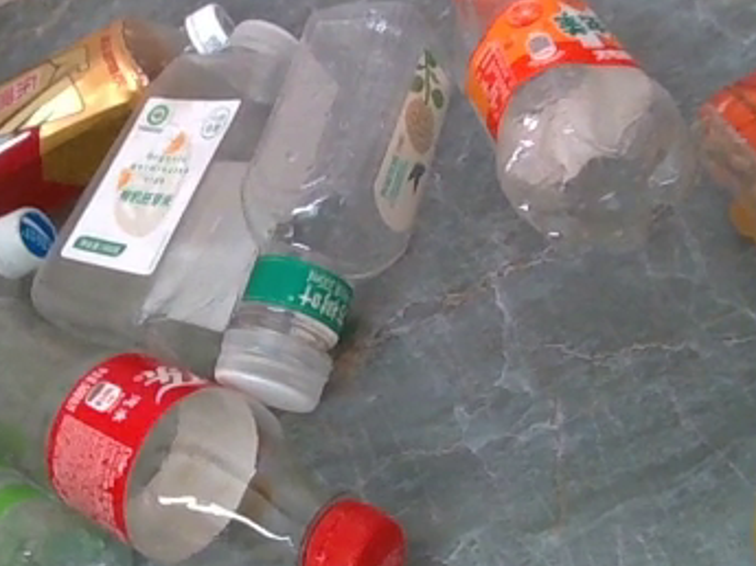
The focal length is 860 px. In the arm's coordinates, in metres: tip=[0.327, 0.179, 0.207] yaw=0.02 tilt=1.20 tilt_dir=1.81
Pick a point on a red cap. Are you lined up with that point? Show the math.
Red cap: pixel (356, 547)
Where the gripper would land, going straight down: below the image
Offset right in the image: about -0.075 m
Offset up in the image: about 0.040 m
Image right, in the arm's axes = (cos(yaw), sin(yaw)) = (cos(0.02), sin(0.02)) = (1.000, 0.020)
Image up, in the arm's axes = (-sin(yaw), cos(yaw)) = (-0.020, 1.000)
Move = offset right * image right + offset up * image up = -0.075 * (1.000, 0.020) + 0.040 * (-0.020, 1.000) = (-0.076, 0.038) m
Target = tip + move = (0.327, 0.179) + (-0.076, 0.038) = (0.251, 0.217) m
Length of the move = sqrt((-0.076)^2 + 0.038^2) = 0.085 m
Lined up (within 0.02 m)? 0.085 >= 0.02, so no
